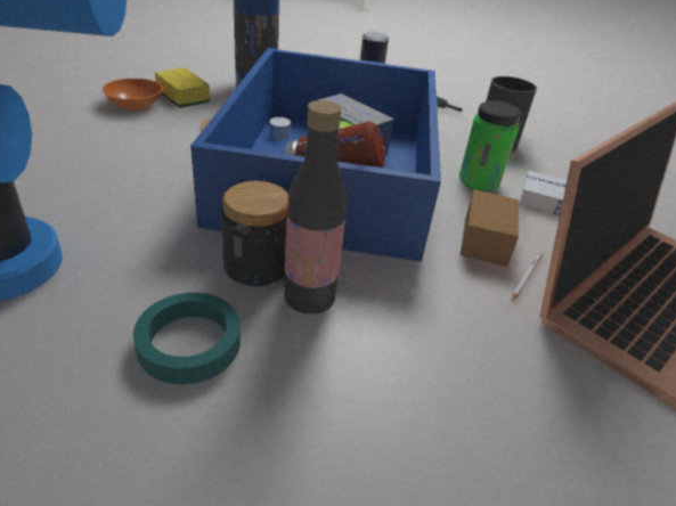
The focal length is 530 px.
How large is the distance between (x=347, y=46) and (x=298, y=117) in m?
0.502

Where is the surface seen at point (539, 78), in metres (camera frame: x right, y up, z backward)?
(0.509, 0.441, -1.331)

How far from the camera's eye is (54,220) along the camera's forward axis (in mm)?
684

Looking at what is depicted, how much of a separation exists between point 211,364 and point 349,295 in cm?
18.9

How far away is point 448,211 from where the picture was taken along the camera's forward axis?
791 mm

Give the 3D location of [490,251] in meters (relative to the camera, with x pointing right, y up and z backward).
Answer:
(0.199, 0.002, -0.688)

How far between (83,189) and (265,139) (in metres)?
0.308

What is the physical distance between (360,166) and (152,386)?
0.330m

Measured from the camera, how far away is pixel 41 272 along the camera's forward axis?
57.8cm

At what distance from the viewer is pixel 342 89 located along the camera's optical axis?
37.79 inches

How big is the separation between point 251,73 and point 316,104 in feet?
1.330

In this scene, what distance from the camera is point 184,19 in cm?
145.0

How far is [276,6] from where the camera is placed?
98.8 centimetres

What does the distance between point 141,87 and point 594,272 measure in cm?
85.0

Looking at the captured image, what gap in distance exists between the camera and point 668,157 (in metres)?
0.722

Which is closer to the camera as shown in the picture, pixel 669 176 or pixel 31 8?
pixel 31 8

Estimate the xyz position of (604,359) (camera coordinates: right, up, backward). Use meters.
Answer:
(0.287, -0.115, -0.569)

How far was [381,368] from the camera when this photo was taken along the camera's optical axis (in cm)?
54.0

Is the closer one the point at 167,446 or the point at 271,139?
the point at 167,446

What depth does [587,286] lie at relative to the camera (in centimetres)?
65.8
